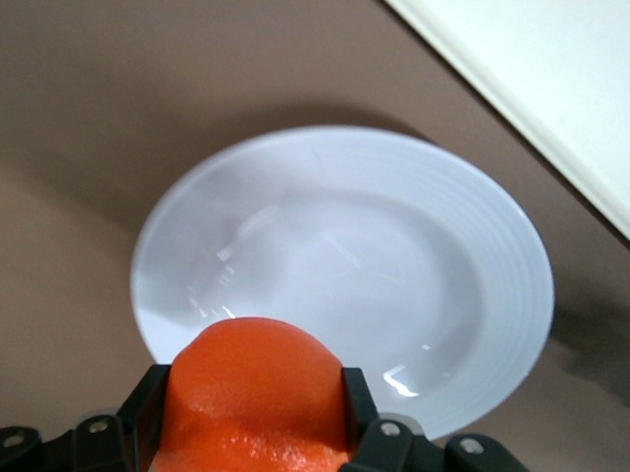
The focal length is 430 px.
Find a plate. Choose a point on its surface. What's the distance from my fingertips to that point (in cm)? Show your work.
Where the fingertips would meet: pixel (256, 400), depth ≈ 16.4 cm
Plate: pixel (361, 236), depth ≈ 22.5 cm
Ahead = object depth − fingertip depth = 22.5 − 16.4 = 6.1 cm
Right of the fingertips ≈ 5.2 cm
Down from the fingertips ≈ -6.4 cm
Total distance = √(ahead² + right² + down²) = √(6.1² + 5.2² + (-6.4)²) = 10.3 cm
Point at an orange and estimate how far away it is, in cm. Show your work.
Pixel: (253, 418)
Edge pixels: (164, 407), (343, 407)
Span in pixels = 343 − 164 = 179 px
True span ≈ 5.7 cm
Depth = focal length × true span / span in pixels = 430 × 5.7 / 179 = 13.7 cm
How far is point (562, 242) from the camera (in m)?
0.218
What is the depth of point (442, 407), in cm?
25.9
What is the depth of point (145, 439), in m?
0.127
